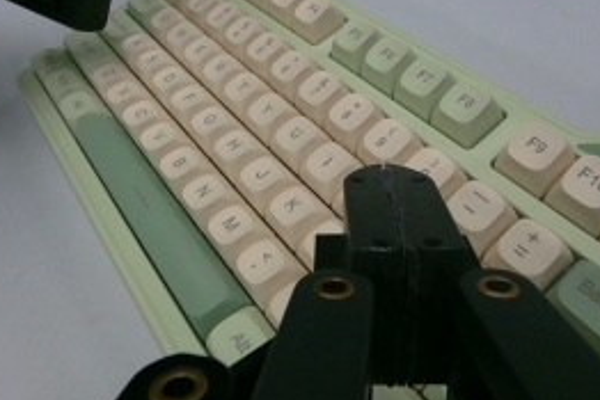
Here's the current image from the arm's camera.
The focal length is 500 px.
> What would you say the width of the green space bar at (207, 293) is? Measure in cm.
About 1.8 centimeters, judging by the image.
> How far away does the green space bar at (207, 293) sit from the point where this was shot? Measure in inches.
The depth is 5.8 inches.
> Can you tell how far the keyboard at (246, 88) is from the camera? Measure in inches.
About 7.8 inches.
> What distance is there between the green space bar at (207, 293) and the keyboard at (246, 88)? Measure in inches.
The distance is about 3.4 inches.
